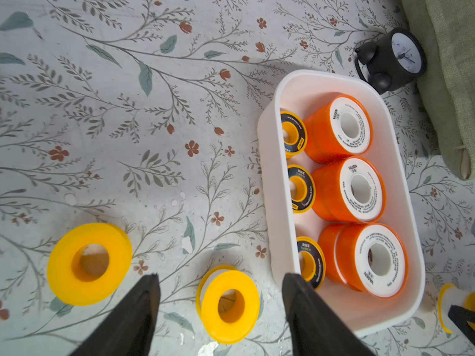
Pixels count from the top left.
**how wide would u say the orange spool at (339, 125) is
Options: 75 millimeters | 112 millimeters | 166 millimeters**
75 millimeters

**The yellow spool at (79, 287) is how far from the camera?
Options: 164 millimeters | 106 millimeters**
164 millimeters

